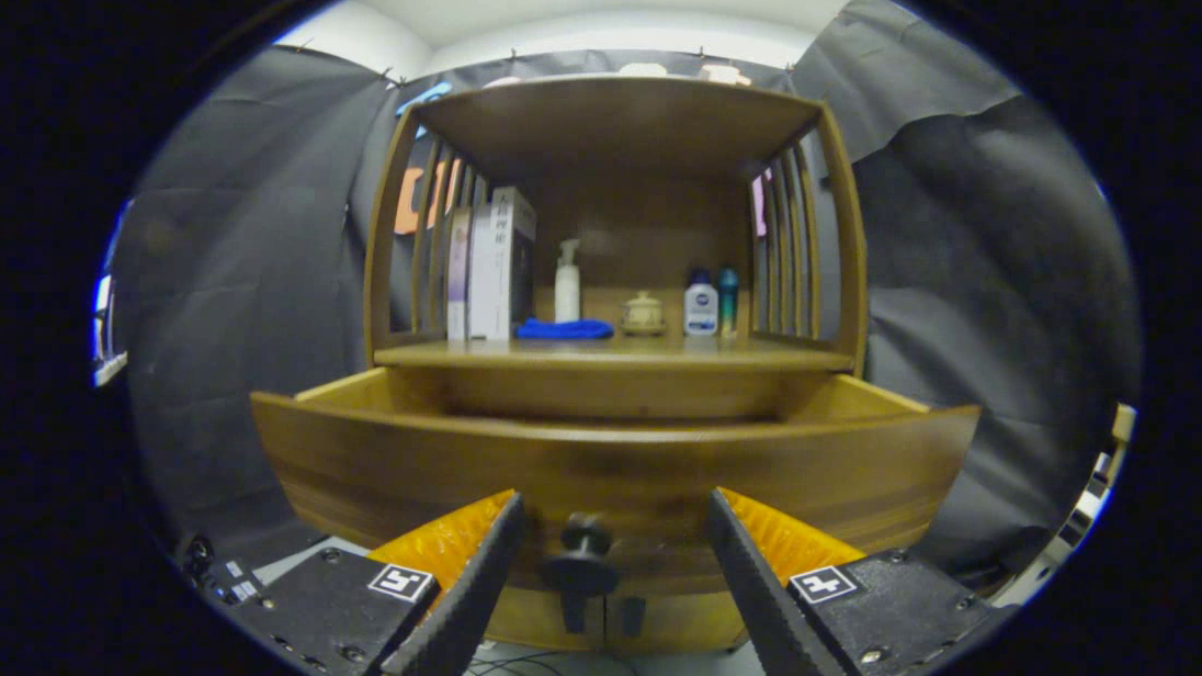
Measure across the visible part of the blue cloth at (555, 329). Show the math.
Real span ≈ 15.0 cm
Edges: (516, 329), (613, 329)
Apparent span = 613 − 516 = 97 px
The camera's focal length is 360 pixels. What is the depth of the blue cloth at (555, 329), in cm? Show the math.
Distance = focal length × real span / apparent span = 360 × 15.0 / 97 = 55.7 cm
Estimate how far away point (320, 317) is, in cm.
87.9
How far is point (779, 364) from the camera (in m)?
0.327
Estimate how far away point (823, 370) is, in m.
0.350
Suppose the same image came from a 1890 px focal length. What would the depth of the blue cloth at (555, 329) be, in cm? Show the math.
Distance = focal length × real span / apparent span = 1890 × 15.0 / 97 = 292.3 cm
